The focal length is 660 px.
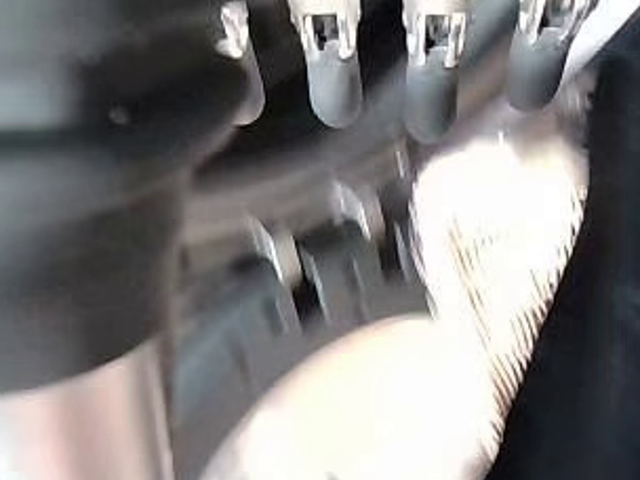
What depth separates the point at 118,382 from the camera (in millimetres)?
81

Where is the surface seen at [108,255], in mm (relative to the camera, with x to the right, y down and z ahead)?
(-22, 2, 70)

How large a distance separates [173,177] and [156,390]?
3.2 cm

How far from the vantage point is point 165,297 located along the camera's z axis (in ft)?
0.261

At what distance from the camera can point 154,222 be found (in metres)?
0.071

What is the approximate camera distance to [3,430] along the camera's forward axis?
0.080 metres

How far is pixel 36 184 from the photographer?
0.061 meters

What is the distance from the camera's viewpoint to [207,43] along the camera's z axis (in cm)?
6.7

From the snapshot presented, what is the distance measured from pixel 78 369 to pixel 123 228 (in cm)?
2.0

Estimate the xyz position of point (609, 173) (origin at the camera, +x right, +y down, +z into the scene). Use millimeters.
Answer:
(103, -23, 235)

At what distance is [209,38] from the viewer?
6.8 cm

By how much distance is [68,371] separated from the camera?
0.252 ft

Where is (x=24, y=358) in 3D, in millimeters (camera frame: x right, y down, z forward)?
(-33, 13, 74)

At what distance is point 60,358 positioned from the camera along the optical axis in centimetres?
7.5
